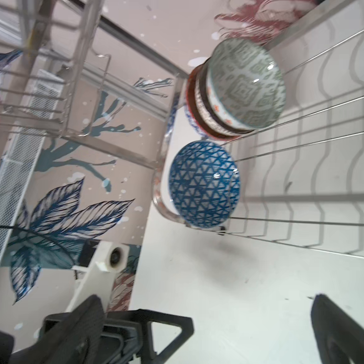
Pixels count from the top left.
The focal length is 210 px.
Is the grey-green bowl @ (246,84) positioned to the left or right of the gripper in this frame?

right

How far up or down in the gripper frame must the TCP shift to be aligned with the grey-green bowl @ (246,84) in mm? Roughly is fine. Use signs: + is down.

-70

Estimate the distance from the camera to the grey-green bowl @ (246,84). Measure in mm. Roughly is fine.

323

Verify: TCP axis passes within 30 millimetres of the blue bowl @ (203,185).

no

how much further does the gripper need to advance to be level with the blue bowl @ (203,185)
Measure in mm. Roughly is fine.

246

